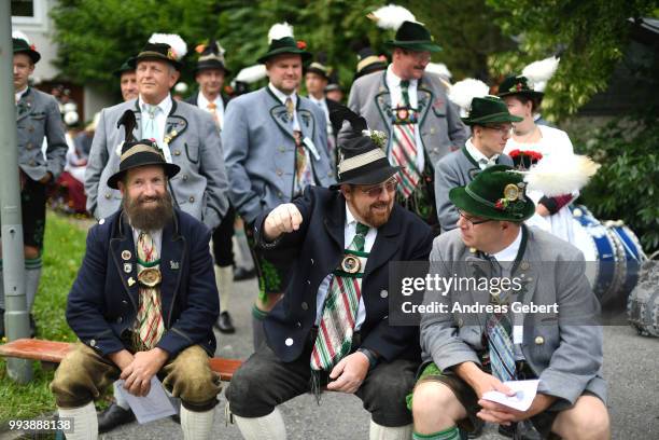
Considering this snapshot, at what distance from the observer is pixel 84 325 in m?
4.44

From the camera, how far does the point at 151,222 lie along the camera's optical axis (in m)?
4.54

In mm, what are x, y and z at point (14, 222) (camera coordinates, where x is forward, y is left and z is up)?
(5645, 2152, -18)

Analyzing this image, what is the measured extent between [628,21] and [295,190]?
4851 mm

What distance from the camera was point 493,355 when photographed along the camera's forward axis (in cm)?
389

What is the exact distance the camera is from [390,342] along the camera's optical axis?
163 inches

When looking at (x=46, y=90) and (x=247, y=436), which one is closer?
(x=247, y=436)

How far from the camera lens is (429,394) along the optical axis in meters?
3.73

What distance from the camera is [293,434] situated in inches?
200

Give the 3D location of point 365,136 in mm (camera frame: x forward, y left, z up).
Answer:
(4387, -192, 443)

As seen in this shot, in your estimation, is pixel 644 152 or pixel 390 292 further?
pixel 644 152

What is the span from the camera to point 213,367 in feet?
15.0

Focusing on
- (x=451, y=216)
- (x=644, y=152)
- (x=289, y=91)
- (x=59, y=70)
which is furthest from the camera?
(x=59, y=70)

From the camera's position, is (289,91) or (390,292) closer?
(390,292)

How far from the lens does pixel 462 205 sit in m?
3.84

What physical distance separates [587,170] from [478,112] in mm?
1258

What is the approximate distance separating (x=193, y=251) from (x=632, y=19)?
6.33 m

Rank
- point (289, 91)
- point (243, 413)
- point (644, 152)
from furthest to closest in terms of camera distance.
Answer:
point (644, 152) > point (289, 91) > point (243, 413)

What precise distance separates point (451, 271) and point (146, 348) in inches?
69.3

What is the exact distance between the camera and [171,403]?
4625 millimetres

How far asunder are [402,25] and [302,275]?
8.73ft

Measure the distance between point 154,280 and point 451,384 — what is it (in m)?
1.75

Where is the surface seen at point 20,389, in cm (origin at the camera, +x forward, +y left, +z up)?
(550, 205, -113)
